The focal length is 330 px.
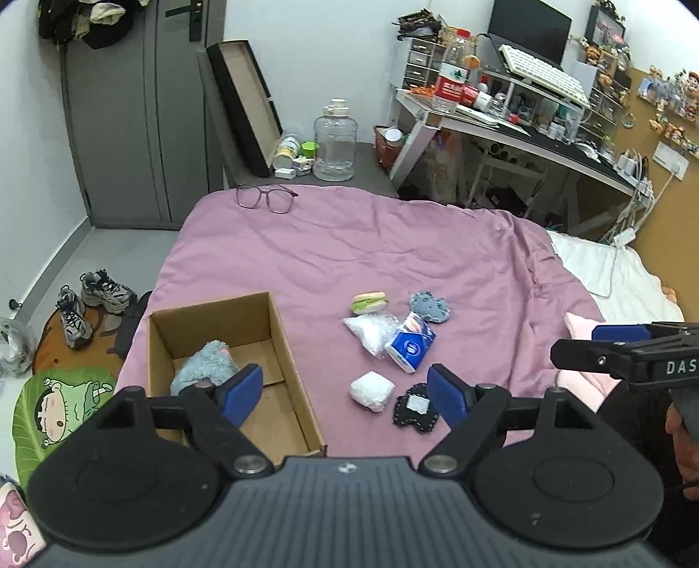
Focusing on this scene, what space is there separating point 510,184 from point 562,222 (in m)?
0.29

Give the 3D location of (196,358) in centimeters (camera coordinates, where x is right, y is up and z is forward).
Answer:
(-16.6, -7.5, 33.0)

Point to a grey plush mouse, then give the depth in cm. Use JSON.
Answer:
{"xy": [203, 363], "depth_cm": 32.6}

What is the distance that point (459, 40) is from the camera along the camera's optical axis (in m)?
0.55

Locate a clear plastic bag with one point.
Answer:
(369, 330)

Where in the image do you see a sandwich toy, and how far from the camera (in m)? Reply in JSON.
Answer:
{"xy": [370, 303], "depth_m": 0.471}

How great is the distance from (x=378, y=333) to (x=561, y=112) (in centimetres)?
120.4

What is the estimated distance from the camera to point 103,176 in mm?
1132

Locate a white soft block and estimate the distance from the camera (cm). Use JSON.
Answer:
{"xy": [371, 390], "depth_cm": 38.3}

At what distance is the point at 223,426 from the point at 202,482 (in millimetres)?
23

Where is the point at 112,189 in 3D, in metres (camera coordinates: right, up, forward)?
(-1.099, 0.478, 1.185)

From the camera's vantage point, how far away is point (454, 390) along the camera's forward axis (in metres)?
0.11

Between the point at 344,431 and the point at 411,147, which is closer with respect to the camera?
the point at 344,431

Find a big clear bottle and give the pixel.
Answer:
[335, 142]

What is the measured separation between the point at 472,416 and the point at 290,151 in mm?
959

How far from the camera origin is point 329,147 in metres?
0.84

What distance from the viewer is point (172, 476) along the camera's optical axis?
0.164 ft

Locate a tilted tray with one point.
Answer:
(245, 103)

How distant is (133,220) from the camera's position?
1.31 m

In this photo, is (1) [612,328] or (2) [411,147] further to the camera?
(2) [411,147]

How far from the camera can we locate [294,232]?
0.62 metres

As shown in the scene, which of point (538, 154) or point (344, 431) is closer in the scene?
point (344, 431)

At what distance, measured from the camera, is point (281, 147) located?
0.92 meters
